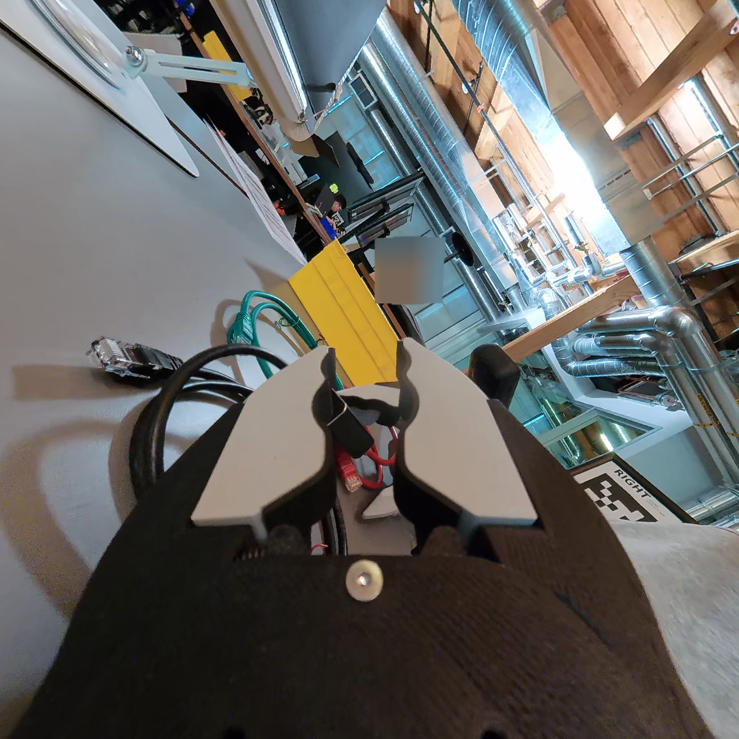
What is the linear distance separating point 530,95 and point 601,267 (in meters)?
1.495

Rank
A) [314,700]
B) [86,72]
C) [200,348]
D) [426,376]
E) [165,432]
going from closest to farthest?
[314,700] → [426,376] → [165,432] → [200,348] → [86,72]

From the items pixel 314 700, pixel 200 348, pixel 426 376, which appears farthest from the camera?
pixel 200 348

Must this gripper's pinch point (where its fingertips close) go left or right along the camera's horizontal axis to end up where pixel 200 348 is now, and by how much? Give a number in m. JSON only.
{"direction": "left", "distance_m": 0.102}

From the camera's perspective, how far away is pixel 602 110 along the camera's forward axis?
2.762 metres

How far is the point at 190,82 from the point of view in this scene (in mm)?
1949

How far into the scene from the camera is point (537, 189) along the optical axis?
4.174 metres

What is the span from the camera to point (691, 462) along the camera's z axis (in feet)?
8.715

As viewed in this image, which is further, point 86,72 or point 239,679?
point 86,72

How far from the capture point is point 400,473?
73 millimetres

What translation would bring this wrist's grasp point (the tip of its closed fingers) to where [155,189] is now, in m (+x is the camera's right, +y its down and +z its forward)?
(-0.173, -0.137, 0.109)

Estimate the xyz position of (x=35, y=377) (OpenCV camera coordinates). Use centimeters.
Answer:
(-10.8, 0.3, 10.0)

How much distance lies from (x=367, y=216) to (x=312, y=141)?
1.563m

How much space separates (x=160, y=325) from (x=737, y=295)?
4.134 meters

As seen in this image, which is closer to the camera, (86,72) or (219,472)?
(219,472)

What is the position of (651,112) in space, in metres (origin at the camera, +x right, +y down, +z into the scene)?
(2.161, -1.975, 2.380)

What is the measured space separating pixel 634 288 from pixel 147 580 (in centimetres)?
372.9

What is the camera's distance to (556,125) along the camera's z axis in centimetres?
229.8

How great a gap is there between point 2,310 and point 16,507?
0.219 ft

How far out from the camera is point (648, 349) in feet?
8.022

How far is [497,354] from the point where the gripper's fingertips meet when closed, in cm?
16.7

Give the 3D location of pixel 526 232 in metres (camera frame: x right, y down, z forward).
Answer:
(2.213, -1.931, 4.375)

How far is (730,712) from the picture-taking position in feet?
0.609

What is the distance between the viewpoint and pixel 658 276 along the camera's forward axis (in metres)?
2.334

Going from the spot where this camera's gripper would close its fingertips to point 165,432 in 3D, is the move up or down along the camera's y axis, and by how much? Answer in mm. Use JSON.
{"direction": "down", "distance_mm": 37}

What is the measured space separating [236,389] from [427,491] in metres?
0.146

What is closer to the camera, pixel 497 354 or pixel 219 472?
pixel 219 472
